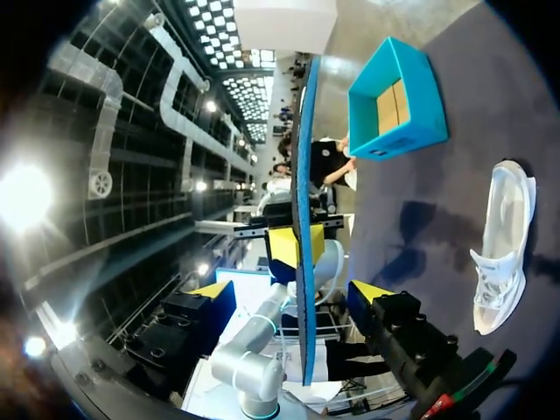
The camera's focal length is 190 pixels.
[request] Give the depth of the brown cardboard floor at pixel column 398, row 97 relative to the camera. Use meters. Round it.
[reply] Approximately 0.47 meters
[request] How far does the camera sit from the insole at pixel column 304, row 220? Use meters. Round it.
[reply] Approximately 0.10 meters
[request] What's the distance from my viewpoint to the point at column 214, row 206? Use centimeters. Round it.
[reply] Approximately 754 centimeters
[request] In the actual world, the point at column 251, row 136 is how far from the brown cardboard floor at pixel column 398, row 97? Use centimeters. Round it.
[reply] Approximately 787 centimeters
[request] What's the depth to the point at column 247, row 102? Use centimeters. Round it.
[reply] Approximately 673 centimeters
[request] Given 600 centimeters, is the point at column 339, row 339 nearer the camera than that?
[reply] Yes
